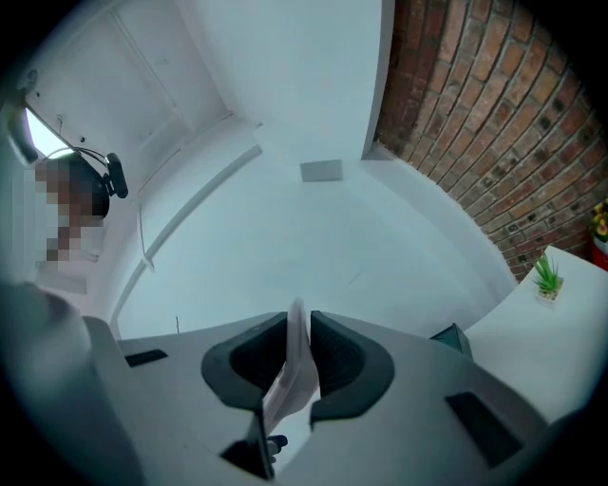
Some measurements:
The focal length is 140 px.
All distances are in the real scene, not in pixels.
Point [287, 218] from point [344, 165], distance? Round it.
45 cm
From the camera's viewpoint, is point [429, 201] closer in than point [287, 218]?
Yes
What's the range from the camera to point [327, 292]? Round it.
65 cm
